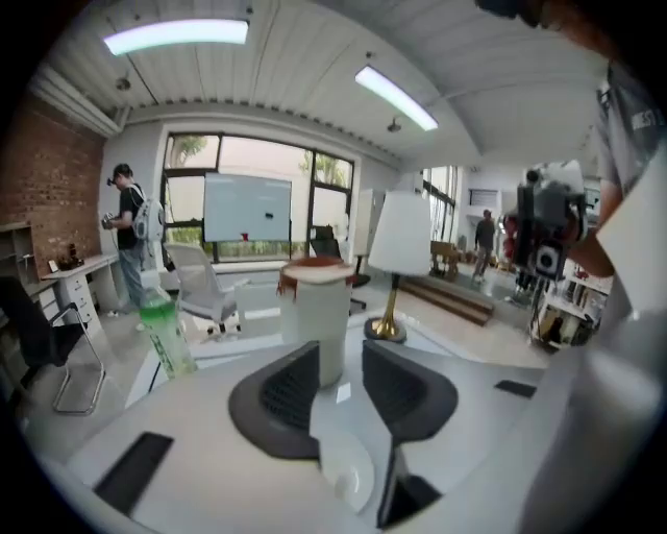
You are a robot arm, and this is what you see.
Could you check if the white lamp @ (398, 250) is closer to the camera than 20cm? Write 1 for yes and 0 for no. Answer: 0
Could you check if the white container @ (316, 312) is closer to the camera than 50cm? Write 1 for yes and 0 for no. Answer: 1
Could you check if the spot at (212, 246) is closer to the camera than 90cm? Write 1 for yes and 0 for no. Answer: 0
